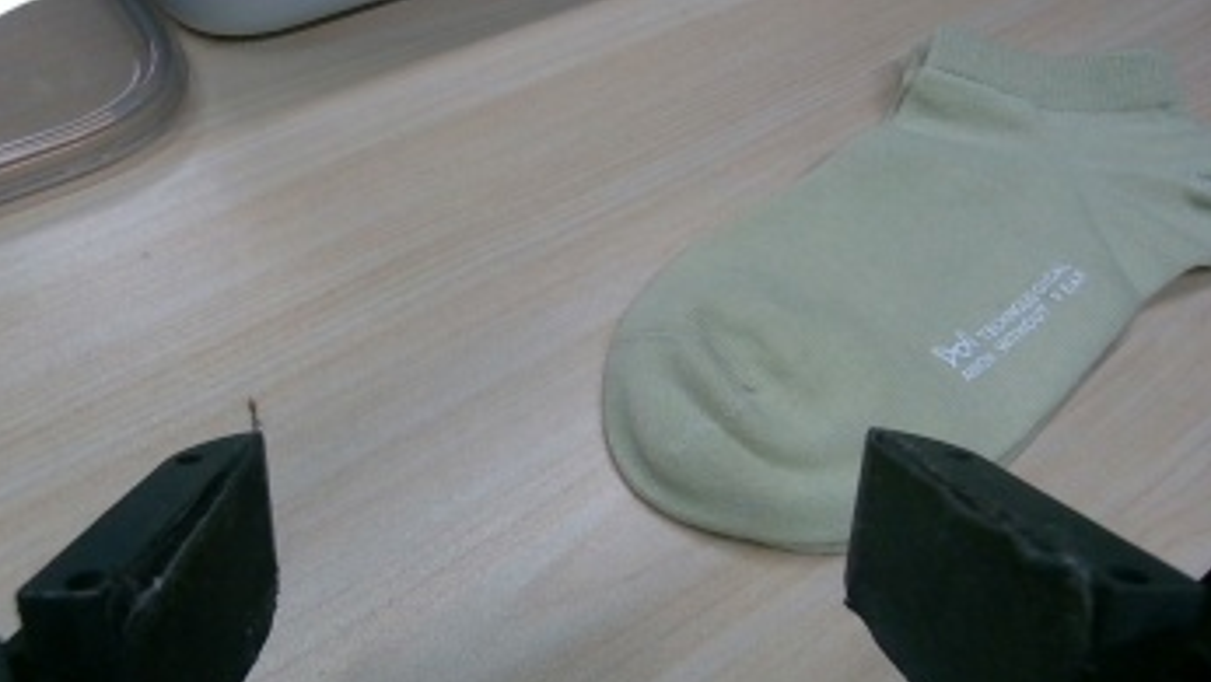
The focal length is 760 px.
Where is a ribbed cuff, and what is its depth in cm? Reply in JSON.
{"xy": [1104, 82], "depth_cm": 22.0}
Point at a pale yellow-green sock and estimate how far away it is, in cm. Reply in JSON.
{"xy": [915, 302], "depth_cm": 17.5}
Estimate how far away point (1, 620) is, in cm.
13.3
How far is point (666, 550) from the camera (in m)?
0.142
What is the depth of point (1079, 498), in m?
0.150
